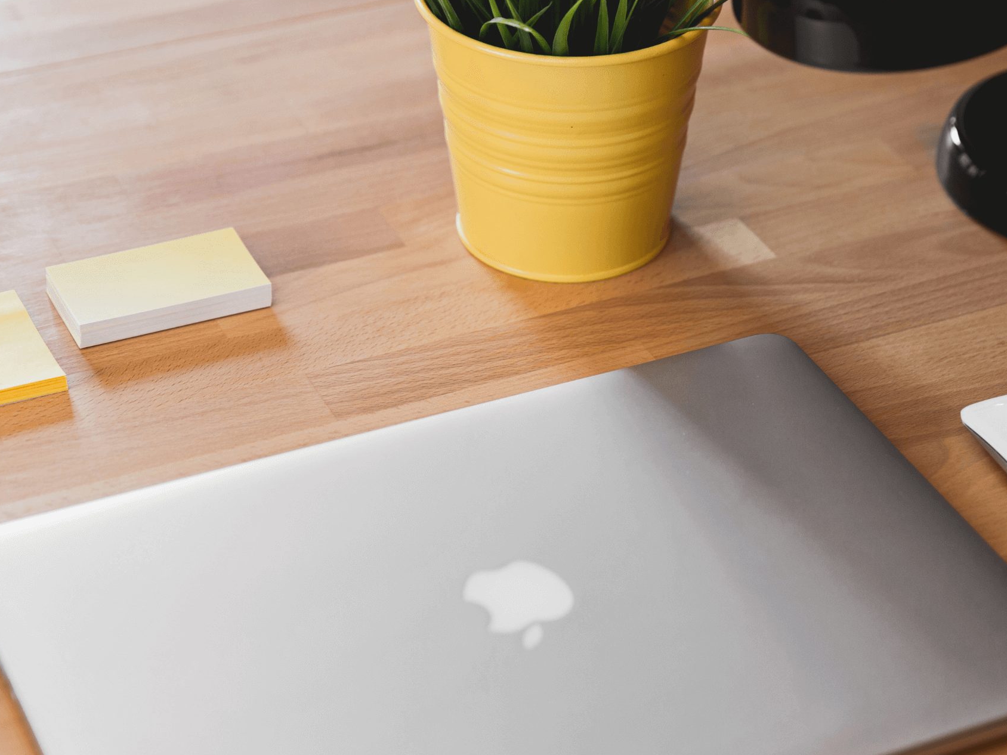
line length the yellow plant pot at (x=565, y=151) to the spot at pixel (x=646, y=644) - 23 cm
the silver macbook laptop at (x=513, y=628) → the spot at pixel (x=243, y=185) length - 32 cm
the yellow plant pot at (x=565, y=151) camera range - 86 cm
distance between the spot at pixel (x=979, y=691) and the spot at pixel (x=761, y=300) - 24 cm
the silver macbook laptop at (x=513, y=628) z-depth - 72 cm
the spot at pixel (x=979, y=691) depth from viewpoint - 72 cm
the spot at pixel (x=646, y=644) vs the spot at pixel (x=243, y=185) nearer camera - the spot at pixel (x=646, y=644)
